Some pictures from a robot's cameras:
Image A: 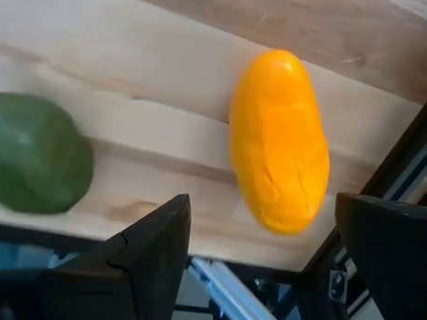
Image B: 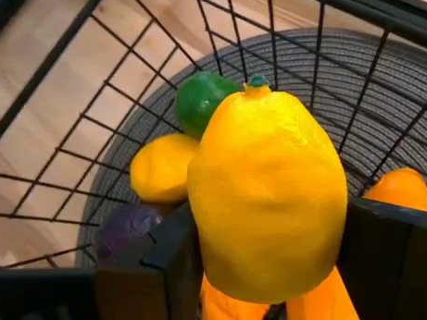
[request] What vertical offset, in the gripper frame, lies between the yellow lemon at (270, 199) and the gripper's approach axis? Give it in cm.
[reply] It's 1.7 centimetres up.
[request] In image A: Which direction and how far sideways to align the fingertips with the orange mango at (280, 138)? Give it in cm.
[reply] Roughly 1.0 centimetres to the right.
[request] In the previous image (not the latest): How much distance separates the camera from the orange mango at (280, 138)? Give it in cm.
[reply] Depth: 14.3 centimetres.
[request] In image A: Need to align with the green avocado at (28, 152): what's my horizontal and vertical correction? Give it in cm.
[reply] Adjust 11.2 centimetres to the left and 0.5 centimetres up.
